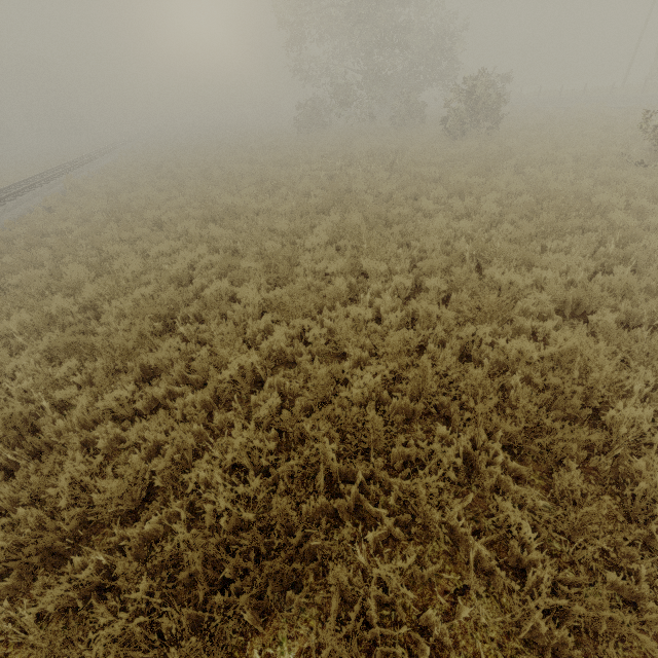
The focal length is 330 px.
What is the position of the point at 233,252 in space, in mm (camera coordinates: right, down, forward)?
(-2751, -2215, 9516)

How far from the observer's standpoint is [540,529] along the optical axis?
2.95 m

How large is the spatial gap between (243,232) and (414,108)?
21.4 m

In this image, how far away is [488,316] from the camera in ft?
16.1

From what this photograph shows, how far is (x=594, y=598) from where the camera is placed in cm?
249

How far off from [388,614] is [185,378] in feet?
13.1

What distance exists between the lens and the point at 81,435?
435cm

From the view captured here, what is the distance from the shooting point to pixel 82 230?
1131 centimetres

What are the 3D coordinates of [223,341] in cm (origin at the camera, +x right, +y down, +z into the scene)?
(-174, 21, 543)

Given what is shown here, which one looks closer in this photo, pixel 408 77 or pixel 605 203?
pixel 605 203

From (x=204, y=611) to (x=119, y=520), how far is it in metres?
1.44

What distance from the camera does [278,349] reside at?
5211 millimetres

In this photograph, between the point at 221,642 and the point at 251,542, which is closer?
the point at 221,642

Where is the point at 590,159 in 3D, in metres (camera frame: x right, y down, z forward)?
(9.01, -5.82, 11.33)

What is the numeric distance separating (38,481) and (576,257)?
9.11m

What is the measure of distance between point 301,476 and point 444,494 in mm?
1557

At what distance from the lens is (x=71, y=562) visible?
3.25 m

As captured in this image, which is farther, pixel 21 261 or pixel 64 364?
pixel 21 261

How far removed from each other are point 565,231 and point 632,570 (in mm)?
6756

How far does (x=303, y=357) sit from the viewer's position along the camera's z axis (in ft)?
16.8

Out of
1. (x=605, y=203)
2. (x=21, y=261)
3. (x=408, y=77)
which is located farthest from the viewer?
(x=408, y=77)

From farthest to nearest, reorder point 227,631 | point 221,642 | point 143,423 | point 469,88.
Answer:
point 469,88, point 143,423, point 227,631, point 221,642
